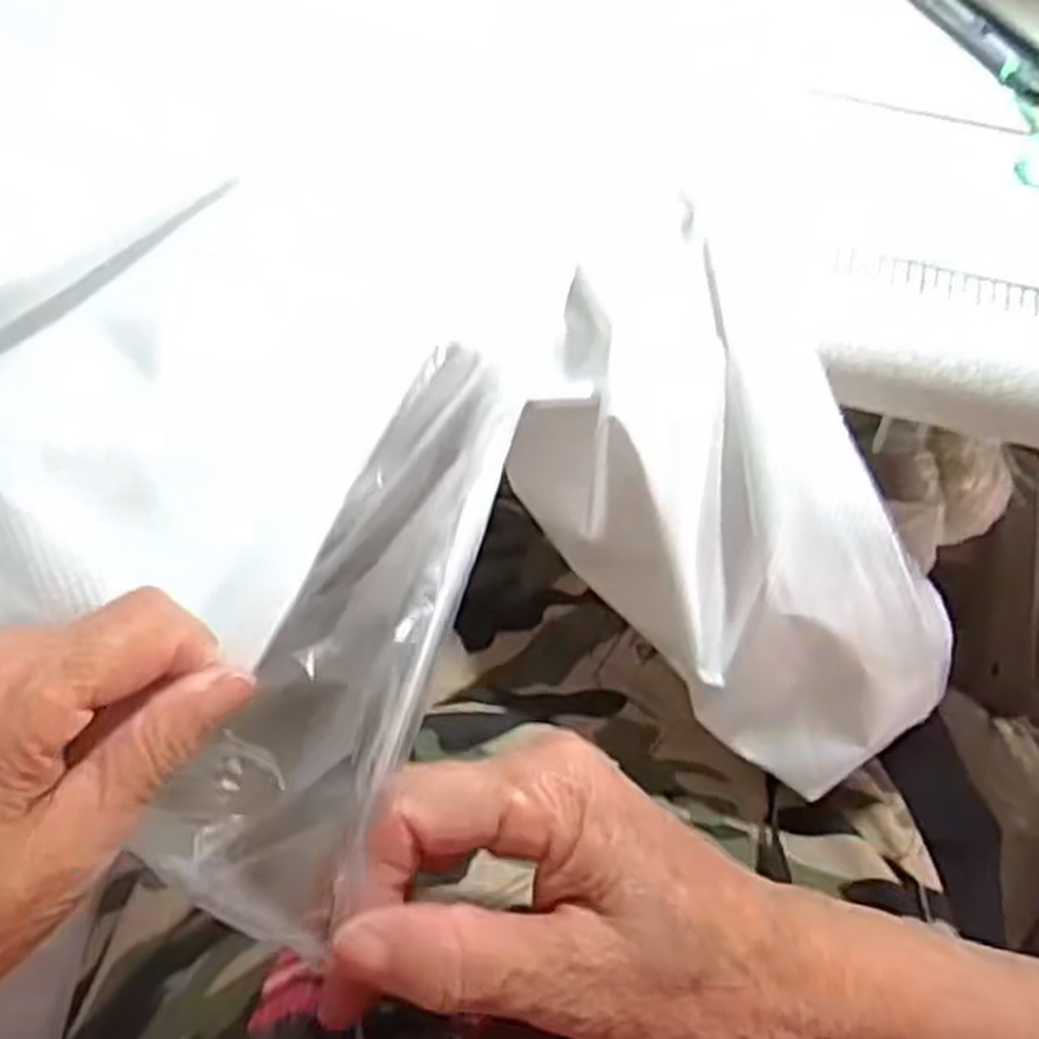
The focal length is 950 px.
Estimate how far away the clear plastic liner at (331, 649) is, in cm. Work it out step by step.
Edge pixels: (492, 361), (216, 918)
Physical size ≈ 17.0 cm
Apparent size = √((492 - 216)² + (918 - 361)²) = 622 px
Distance from the camera = focal length × physical size / apparent size = 950 × 17.0 / 622 = 26.0 cm
